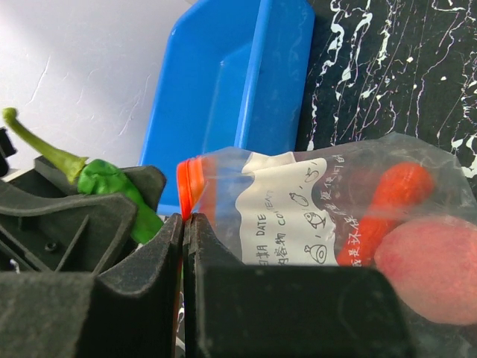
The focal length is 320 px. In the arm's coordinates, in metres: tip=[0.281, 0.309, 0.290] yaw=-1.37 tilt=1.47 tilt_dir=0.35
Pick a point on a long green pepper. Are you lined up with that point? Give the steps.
Long green pepper: pixel (103, 179)
Going straight down, the gripper lands at: (256, 237)
Error right in the picture ~ -0.037 m
Error up in the picture ~ 0.030 m
Picture right, in the arm's axes = (cos(yaw), sin(yaw)) = (cos(-1.37), sin(-1.37)) = (0.199, -0.980)
Picture up, in the arm's axes = (-sin(yaw), cos(yaw)) = (0.980, 0.199)
Move = error right * picture right + error up * picture up = -0.037 * (0.199, -0.980) + 0.030 * (0.980, 0.199) = (0.022, 0.042) m
New position = tip + move = (0.281, 0.309) + (0.022, 0.042) = (0.303, 0.351) m
Length of the move = sqrt(0.022**2 + 0.042**2) = 0.047 m
Lined up (within 0.02 m)? 0.047 >= 0.02, so no
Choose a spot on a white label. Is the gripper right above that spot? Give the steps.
White label: pixel (269, 199)
Going straight down, the gripper lands at: (256, 237)
Error right in the picture ~ 0.006 m
Error up in the picture ~ 0.021 m
Picture right, in the arm's axes = (cos(yaw), sin(yaw)) = (cos(-1.37), sin(-1.37)) = (0.199, -0.980)
Picture up, in the arm's axes = (-sin(yaw), cos(yaw)) = (0.980, 0.199)
Move = error right * picture right + error up * picture up = 0.006 * (0.199, -0.980) + 0.021 * (0.980, 0.199) = (0.022, -0.002) m
New position = tip + move = (0.281, 0.309) + (0.022, -0.002) = (0.303, 0.307) m
Length of the move = sqrt(0.022**2 + (-0.002)**2) = 0.022 m
Lined up (within 0.02 m)? 0.022 >= 0.02, so no
